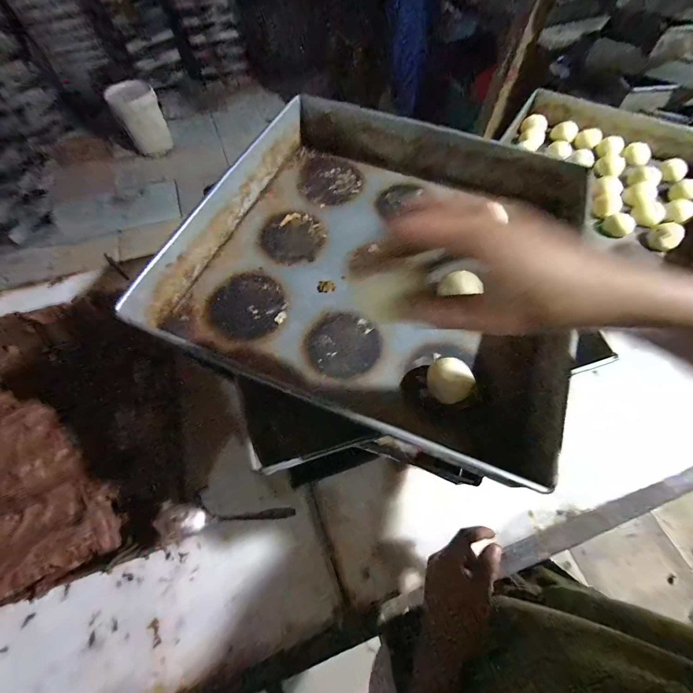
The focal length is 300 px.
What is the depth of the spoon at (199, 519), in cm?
40.6
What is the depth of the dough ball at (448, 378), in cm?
30.1
